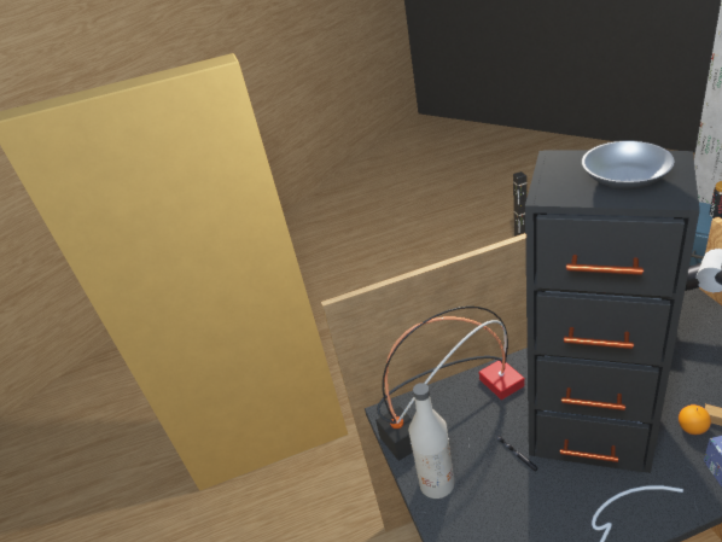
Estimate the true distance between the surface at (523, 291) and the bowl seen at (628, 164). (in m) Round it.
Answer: about 0.8 m
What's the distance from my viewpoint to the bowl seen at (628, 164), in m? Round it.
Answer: about 1.0 m
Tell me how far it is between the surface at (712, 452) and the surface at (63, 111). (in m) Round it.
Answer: about 1.7 m
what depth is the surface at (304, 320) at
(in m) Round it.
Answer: about 2.3 m
